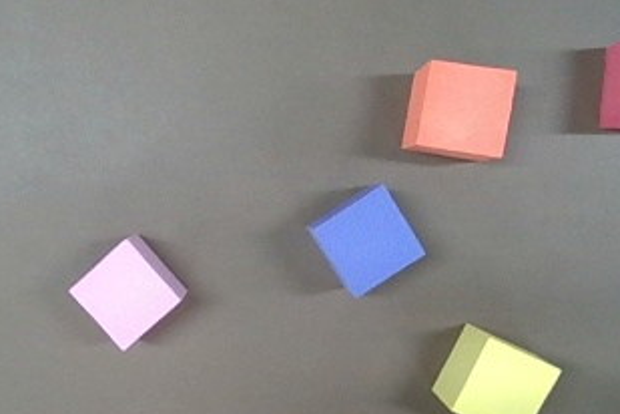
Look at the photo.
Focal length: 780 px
In this gripper camera view, is the orange block at pixel (458, 111) narrow enough to fit between fingers that open to 100mm?
A: No B: Yes
B
Considering only the vertical axis of the image, is the yellow cube at pixel (494, 382) down or up from the orange block at pixel (458, 111)?
A: up B: down
B
